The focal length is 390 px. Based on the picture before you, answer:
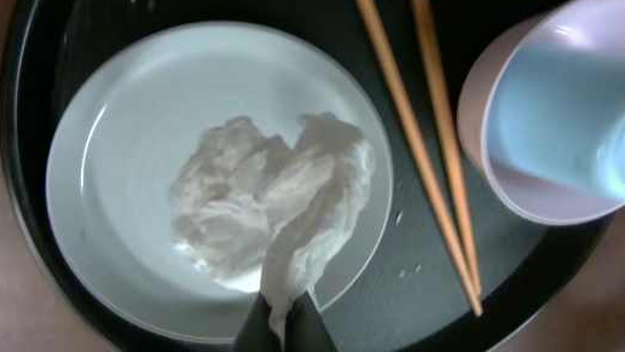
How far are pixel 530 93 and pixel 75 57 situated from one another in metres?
0.231

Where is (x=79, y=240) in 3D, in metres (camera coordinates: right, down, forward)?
(-0.130, 0.036, 0.211)

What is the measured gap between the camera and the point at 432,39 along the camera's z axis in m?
0.222

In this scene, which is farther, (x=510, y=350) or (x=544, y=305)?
(x=510, y=350)

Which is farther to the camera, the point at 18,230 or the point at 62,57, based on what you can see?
the point at 18,230

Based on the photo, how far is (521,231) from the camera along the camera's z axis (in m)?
0.285

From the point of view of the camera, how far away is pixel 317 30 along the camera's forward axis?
21.2 centimetres

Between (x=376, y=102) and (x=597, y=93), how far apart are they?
0.340 feet

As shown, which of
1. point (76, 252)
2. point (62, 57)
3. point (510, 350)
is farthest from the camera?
point (510, 350)

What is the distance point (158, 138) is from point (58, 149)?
4.9 centimetres

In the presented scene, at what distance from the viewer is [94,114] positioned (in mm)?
194

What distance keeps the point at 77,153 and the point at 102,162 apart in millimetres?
13

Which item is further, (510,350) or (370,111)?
(510,350)

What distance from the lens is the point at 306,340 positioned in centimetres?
6.6

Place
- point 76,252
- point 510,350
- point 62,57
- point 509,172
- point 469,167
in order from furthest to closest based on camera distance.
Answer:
point 510,350, point 469,167, point 509,172, point 76,252, point 62,57

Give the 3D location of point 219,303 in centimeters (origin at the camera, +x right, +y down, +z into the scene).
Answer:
(-6.1, 8.3, 25.5)

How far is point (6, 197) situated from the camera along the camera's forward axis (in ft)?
0.698

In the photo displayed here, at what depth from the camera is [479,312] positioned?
29.9cm

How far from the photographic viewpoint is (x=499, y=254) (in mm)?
288

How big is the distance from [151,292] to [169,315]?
18 mm

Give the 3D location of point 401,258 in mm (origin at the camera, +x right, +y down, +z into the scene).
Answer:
(61, 56, 275)

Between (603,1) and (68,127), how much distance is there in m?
0.263

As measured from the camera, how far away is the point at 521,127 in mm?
204
